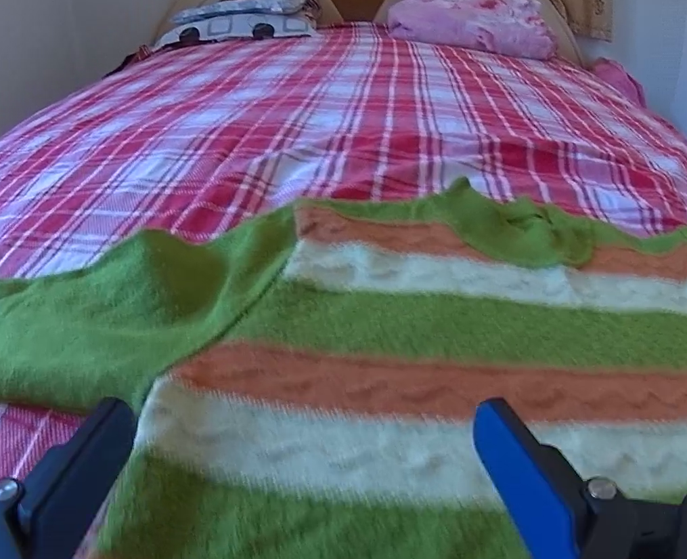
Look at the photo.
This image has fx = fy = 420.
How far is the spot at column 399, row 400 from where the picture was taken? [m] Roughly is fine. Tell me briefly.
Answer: The estimated depth of the spot at column 399, row 400 from the camera is 0.18 meters.
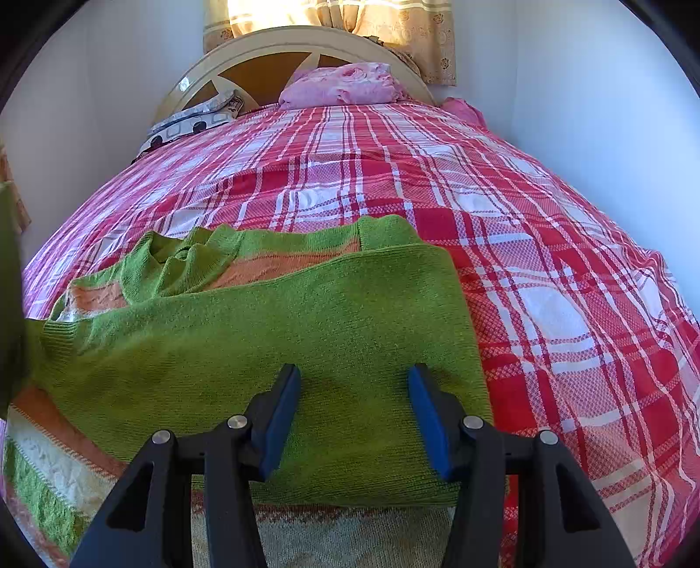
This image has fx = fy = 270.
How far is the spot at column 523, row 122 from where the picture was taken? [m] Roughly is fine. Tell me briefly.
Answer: The estimated depth of the spot at column 523, row 122 from the camera is 1.25 meters.
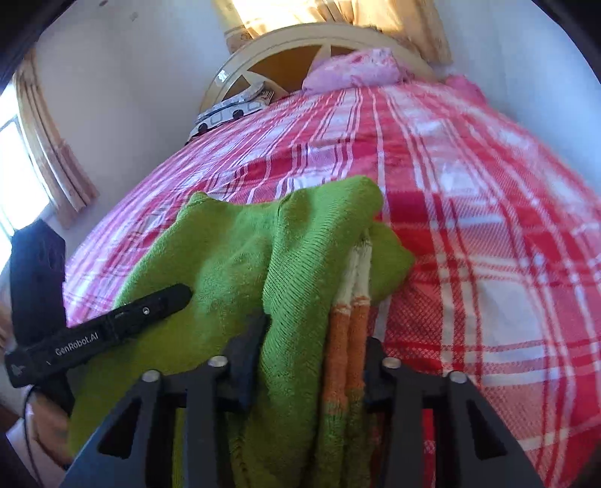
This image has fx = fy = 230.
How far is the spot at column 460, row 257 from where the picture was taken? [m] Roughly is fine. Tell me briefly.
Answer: The estimated depth of the spot at column 460, row 257 from the camera is 0.13 meters.
